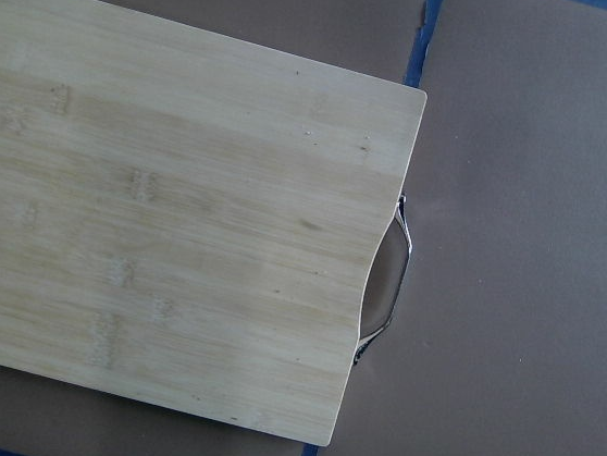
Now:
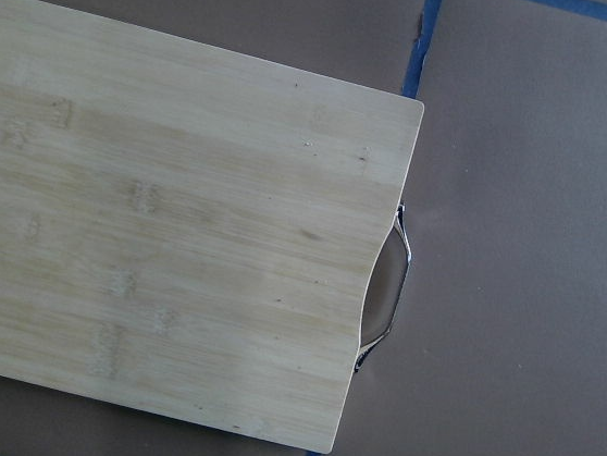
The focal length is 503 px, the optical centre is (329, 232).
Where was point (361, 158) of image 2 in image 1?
[362, 148]
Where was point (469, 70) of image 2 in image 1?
[472, 59]
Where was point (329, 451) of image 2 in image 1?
[327, 443]
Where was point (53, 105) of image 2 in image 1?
[52, 91]
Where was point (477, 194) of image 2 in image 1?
[479, 185]
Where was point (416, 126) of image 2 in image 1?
[418, 116]
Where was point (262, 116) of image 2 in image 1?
[263, 105]
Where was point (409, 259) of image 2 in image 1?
[410, 251]
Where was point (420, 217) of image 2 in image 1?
[421, 208]
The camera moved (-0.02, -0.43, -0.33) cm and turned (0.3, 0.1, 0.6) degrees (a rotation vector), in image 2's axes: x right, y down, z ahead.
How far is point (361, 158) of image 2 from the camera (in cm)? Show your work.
Match in image 1: (362, 148)
Lens distortion: small
Without the rotation = (362, 148) rotated by (-0.3, -0.1, -0.6) degrees = (360, 150)
Parallax in y = 150 − 158 = -8 px, too small to triangulate
Depth ≈ 32.5 cm
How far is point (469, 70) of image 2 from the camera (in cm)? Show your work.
Match in image 1: (472, 59)
Lens distortion: small
Without the rotation = (472, 59) rotated by (-0.3, -0.1, -0.6) degrees = (469, 61)
Parallax in y = 61 − 70 = -9 px, too small to triangulate
Depth ≈ 33.1 cm
